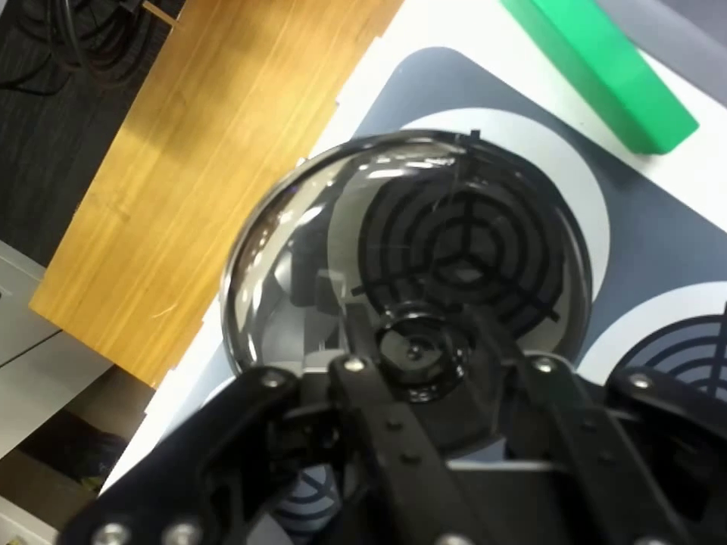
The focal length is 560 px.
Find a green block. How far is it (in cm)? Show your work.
Location: (569, 27)
Opposite edges: (574, 86), (627, 39)
Span in pixels = √((627 - 574)² + (86 - 39)²) = 71 px
Real span ≈ 2.4 cm
Distance = focal length · real span / span in pixels = 560 · 2.4 / 71 = 18.9 cm
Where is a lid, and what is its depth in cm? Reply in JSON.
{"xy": [414, 218], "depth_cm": 15.9}
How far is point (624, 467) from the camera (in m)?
0.087
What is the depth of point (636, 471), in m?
0.086
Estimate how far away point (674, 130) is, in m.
0.190
